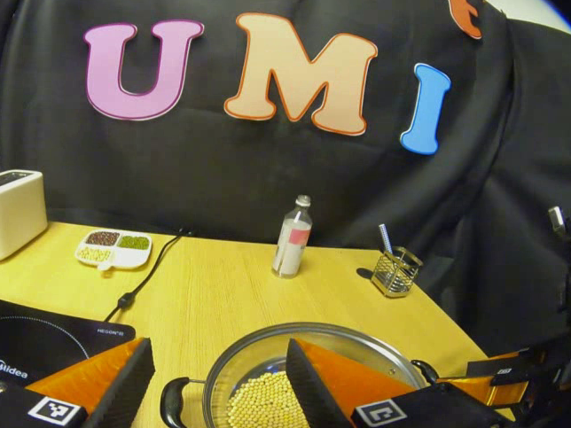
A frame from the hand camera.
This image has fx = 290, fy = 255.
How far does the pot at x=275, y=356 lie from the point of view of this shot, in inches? 12 in
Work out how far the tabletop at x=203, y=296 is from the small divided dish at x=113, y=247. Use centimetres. 22 cm
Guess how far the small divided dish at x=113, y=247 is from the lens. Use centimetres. 49 cm
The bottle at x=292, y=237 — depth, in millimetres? 559 mm
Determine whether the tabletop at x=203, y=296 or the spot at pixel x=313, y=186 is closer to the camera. The tabletop at x=203, y=296
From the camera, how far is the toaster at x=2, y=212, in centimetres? 33 cm
